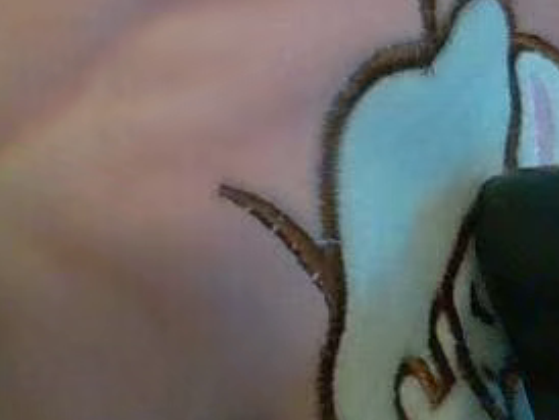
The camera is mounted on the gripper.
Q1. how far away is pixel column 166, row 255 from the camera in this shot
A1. I'd estimate 8.5 cm.

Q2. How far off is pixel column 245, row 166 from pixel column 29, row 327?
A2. 2.8 cm or so.

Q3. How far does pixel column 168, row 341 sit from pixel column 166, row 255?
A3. Approximately 0.8 cm.

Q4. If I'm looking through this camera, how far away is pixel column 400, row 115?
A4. 9.4 cm, roughly.

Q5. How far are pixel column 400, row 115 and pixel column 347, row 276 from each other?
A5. About 1.8 cm.

